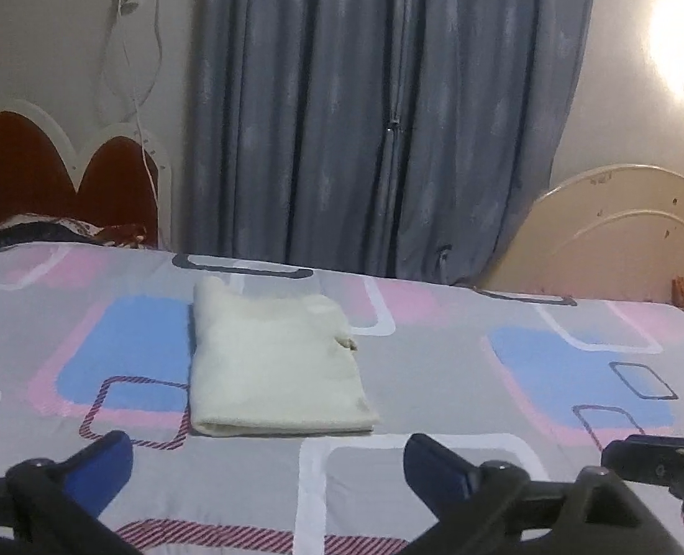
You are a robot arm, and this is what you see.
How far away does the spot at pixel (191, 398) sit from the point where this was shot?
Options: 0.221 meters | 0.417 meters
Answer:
0.417 meters
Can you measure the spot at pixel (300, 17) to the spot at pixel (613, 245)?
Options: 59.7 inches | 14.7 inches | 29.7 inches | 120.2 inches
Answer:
59.7 inches
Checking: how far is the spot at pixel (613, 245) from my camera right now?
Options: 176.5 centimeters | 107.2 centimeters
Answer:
176.5 centimeters
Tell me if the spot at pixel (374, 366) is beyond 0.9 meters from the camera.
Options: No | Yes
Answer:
No
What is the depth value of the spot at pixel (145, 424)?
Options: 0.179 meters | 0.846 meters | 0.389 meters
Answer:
0.389 meters
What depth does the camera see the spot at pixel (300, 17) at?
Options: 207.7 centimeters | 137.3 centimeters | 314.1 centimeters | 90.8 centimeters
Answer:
137.3 centimeters
